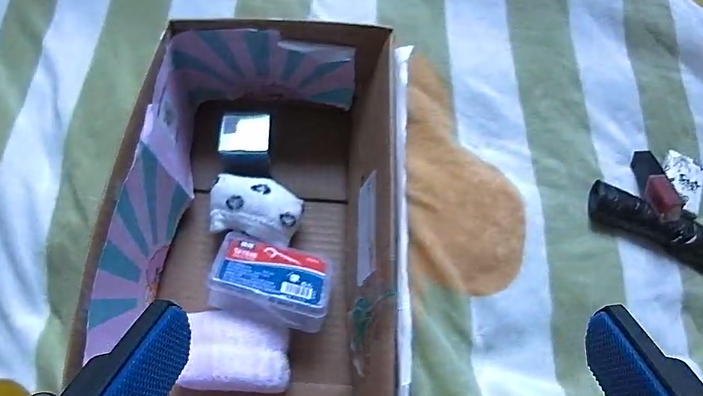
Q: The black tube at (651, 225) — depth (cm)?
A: 37.9
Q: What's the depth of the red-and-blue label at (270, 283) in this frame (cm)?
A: 28.7
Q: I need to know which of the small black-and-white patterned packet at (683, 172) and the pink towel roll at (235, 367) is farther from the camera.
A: small black-and-white patterned packet
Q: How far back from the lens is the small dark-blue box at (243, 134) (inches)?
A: 13.3
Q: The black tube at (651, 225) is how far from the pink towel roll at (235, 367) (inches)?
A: 14.1
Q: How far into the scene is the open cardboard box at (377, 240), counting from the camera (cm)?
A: 26.9
